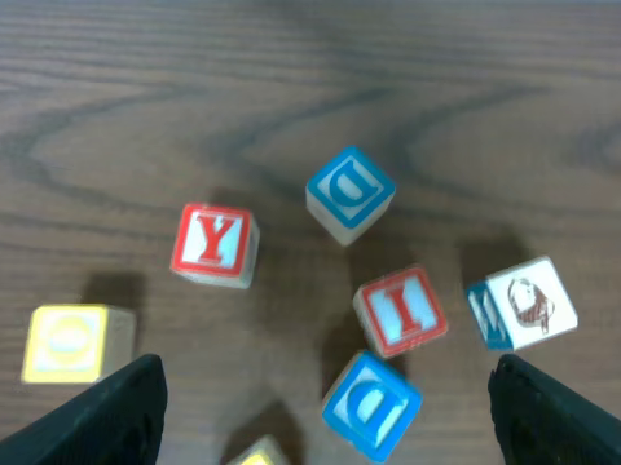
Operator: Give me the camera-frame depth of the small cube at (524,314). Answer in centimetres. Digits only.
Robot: 17.2
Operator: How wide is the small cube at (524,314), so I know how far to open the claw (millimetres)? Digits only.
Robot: 38
